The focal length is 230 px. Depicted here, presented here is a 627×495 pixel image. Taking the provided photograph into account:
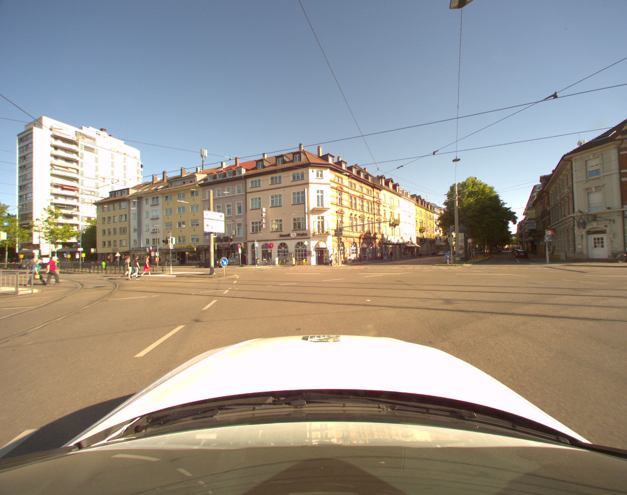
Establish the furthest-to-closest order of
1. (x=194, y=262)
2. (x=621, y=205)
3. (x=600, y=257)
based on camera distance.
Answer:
1. (x=194, y=262)
2. (x=600, y=257)
3. (x=621, y=205)

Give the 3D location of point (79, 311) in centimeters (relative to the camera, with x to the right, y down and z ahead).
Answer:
(-690, 186, 679)

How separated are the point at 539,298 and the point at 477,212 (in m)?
32.7

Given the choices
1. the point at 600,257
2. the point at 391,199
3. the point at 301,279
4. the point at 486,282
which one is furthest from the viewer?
the point at 391,199

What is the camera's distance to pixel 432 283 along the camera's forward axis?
1032 centimetres

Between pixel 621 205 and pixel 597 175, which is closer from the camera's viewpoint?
pixel 621 205

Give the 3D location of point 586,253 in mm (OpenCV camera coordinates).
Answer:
(27395, 754, 23918)

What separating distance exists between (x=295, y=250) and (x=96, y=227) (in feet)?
174

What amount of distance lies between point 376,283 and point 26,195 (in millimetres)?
102674

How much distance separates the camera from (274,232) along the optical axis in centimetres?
3617

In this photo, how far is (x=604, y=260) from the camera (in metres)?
22.4

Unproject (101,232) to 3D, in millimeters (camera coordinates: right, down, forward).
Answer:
(-50124, -3020, 54349)

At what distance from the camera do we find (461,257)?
1178 inches

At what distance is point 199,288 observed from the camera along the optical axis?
1082cm

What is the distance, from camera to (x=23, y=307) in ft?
24.9

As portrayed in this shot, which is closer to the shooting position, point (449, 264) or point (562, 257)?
point (449, 264)

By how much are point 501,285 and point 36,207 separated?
10123 centimetres

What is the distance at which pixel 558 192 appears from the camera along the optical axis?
33044 mm

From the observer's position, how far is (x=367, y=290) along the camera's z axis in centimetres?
883

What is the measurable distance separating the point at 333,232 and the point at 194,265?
87.0 ft

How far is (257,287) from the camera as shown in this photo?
10.6 metres

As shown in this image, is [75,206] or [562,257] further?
[75,206]

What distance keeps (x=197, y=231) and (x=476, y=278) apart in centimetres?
4311
